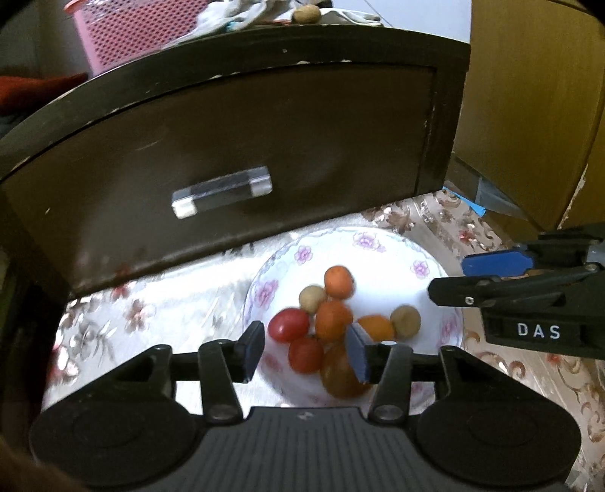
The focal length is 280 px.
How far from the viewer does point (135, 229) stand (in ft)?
0.797

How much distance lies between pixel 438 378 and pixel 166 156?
0.242 metres

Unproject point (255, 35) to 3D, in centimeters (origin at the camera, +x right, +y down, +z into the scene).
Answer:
(-3.6, -16.7, 15.5)

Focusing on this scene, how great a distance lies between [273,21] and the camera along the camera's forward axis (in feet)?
0.633

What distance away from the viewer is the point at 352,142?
25.4 cm

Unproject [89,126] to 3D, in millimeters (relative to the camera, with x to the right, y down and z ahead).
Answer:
(-173, -109, 157)

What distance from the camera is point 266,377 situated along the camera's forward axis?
0.190 metres

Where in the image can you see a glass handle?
[221,190]

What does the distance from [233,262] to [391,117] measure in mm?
221

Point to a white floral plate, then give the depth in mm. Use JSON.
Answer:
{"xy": [382, 242], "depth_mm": 265}

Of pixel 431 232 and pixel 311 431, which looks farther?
pixel 431 232

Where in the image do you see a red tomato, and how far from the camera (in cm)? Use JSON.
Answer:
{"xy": [305, 354], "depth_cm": 20.1}

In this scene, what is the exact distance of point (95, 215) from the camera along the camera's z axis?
0.701ft

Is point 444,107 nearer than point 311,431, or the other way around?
point 311,431

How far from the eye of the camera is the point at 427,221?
1.034 feet

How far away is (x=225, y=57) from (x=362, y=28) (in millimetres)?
113

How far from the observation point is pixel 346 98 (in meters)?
0.218

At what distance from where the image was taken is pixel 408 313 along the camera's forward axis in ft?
0.702

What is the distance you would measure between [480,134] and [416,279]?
70.3 centimetres

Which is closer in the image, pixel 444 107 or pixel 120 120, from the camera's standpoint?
pixel 120 120

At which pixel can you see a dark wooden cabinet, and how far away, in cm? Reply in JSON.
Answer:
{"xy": [242, 125], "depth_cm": 21.0}
